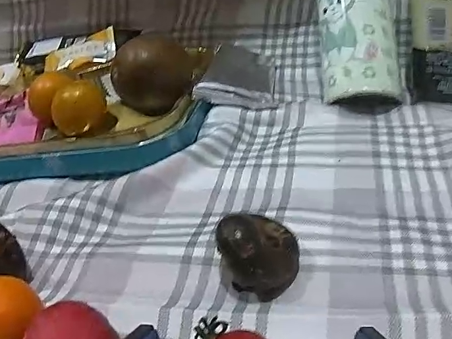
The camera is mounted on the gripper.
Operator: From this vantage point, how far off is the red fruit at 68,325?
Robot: Approx. 6.7 inches
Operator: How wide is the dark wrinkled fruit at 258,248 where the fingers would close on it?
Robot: Approx. 1.4 inches
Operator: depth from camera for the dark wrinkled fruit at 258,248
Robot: Approx. 8.3 inches
